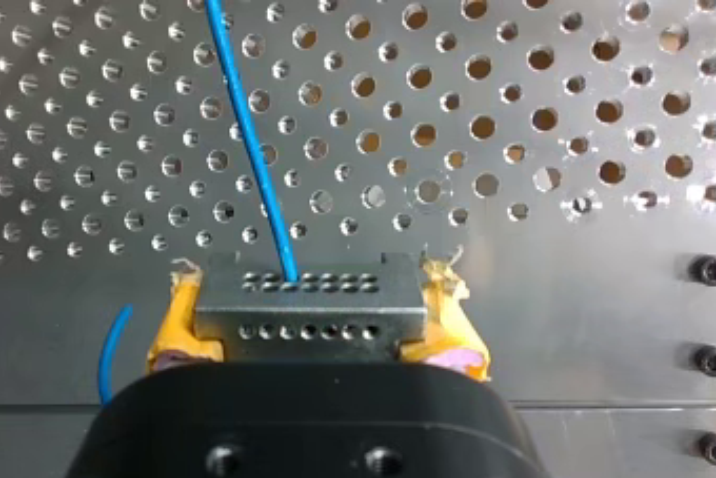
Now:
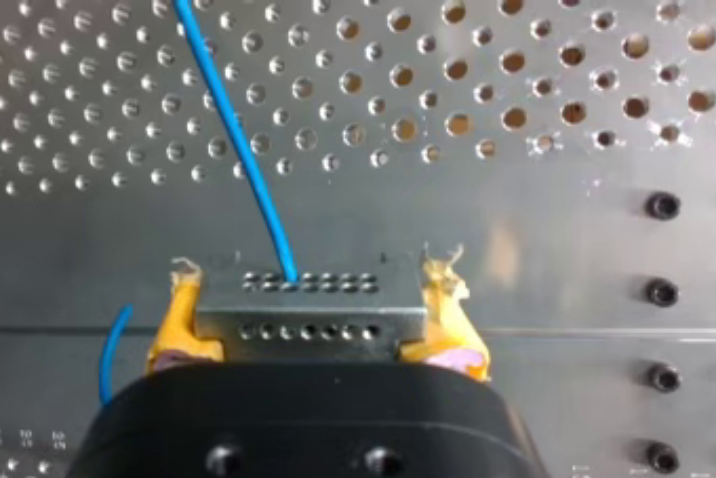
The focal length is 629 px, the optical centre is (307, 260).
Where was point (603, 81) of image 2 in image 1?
[641, 138]
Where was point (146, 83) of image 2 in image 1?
[143, 144]
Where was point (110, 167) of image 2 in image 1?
[106, 233]
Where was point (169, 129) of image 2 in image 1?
[169, 192]
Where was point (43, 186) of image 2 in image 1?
[34, 255]
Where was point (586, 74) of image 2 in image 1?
[623, 132]
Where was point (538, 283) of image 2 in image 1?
[578, 352]
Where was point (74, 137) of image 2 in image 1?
[65, 201]
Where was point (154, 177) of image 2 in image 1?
[155, 244]
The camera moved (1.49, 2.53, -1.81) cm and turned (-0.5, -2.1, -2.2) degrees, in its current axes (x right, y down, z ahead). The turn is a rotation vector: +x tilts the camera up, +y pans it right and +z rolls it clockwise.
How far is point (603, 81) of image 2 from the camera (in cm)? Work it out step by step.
In image 1: (641, 138)
Lens distortion: small
Corrected for the turn = (641, 138) rotated by (0.5, 2.1, 2.2) degrees = (676, 143)
Shift in x = 676 - 603 = 73 px
Pixels from centre = 676 - 307 = 369 px
Depth = (focal length * move right - pixels from centre * move ahead) / shift = (629 * 1.49 - 369 * (-1.81)) / 73 = (937.21 - (-667.89)) / 73 = 1605.1 / 73 = 22.0 cm
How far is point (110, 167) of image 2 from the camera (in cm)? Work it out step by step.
In image 1: (106, 233)
Lens distortion: small
Corrected for the turn = (106, 233) rotated by (0.5, 2.1, 2.2) degrees = (132, 221)
Shift in y = 221 - 167 = 54 px
Pixels from centre = 221 - 260 = -39 px
Depth = (focal length * move down - pixels from centre * move ahead) / shift = (629 * 2.53 - (-39) * (-1.81)) / 54 = (1591.37 - 70.59) / 54 = 1520.78 / 54 = 28.2 cm
